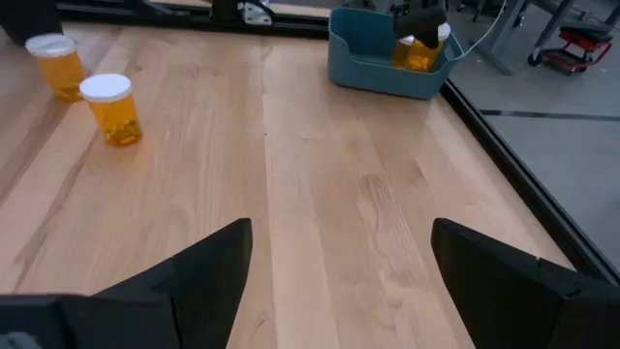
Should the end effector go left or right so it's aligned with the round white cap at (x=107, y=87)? left
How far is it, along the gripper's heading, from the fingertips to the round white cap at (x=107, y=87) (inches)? 8.7 in
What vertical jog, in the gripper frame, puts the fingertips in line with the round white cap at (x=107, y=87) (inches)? up: 1.1 in
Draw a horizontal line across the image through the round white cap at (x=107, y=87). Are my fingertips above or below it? below
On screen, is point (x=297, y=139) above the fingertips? yes
